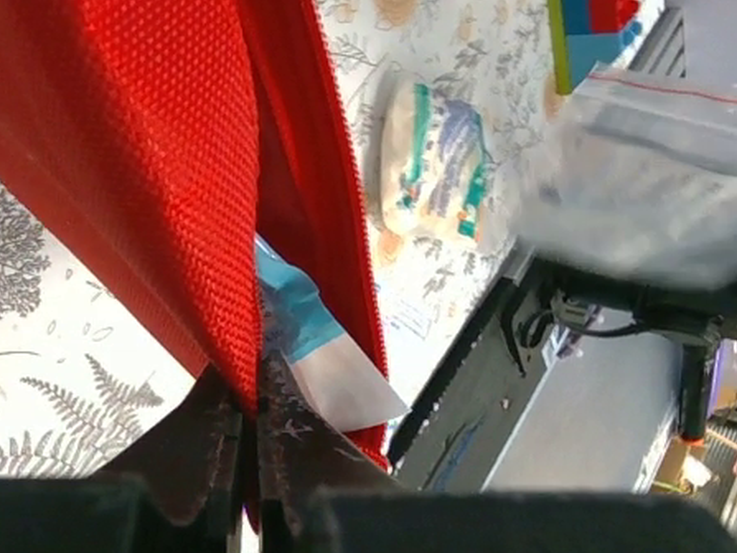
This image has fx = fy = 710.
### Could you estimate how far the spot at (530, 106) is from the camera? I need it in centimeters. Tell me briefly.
In this image, the depth of the spot at (530, 106) is roughly 54.0 centimeters.

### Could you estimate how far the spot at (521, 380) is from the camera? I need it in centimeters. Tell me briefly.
In this image, the depth of the spot at (521, 380) is roughly 61.2 centimeters.

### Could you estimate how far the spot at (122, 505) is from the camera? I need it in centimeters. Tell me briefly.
In this image, the depth of the spot at (122, 505) is roughly 3.5 centimeters.

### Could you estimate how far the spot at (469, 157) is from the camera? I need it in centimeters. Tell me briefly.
In this image, the depth of the spot at (469, 157) is roughly 43.5 centimeters.

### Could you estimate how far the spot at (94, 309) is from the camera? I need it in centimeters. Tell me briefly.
In this image, the depth of the spot at (94, 309) is roughly 27.0 centimeters.

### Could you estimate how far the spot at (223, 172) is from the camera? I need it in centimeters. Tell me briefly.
In this image, the depth of the spot at (223, 172) is roughly 10.3 centimeters.

